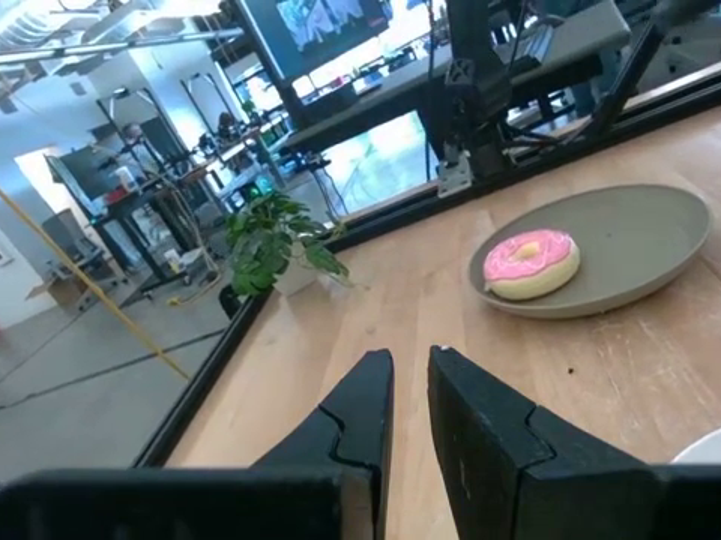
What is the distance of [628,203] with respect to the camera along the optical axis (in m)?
0.457

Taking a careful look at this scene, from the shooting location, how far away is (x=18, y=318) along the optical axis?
15.908 feet

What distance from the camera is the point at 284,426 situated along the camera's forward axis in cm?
42.8

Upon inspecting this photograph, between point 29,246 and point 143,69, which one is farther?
point 29,246

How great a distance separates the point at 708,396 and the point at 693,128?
427 mm

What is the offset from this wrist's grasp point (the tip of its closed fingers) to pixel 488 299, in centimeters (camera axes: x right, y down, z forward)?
(10.1, 0.5, 31.0)

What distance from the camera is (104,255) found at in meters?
4.217

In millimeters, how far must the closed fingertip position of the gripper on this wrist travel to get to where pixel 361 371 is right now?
21

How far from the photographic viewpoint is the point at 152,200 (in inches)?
148.71

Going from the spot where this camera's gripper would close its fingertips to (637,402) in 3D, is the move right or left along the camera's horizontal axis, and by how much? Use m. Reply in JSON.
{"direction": "right", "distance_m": 0.154}

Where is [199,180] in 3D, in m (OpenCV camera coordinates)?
(-1.345, -0.744, 4.048)

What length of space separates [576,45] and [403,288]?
708 mm

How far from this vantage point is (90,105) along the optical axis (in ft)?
14.306

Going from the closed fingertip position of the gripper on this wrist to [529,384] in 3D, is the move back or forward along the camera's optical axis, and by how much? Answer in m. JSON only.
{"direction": "forward", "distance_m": 0.228}

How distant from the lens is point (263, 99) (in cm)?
442.0

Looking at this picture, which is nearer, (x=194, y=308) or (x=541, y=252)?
(x=541, y=252)

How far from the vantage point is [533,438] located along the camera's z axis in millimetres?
64

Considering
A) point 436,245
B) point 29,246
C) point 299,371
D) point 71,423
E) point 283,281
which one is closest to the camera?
point 299,371

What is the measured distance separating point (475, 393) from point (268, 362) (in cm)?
49.2

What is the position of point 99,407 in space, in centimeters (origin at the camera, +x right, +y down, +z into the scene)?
(-146.7, 77.4, 270.7)

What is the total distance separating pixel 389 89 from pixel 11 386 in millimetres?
4178

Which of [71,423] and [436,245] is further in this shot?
[71,423]

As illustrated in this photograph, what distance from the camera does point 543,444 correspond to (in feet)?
0.204

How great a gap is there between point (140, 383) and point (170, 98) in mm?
2810

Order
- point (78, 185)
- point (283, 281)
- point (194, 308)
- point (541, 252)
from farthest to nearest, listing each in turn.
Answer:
point (78, 185) → point (194, 308) → point (283, 281) → point (541, 252)

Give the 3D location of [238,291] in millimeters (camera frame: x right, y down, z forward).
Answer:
(-159, 28, 630)

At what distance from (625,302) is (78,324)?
16.411 feet
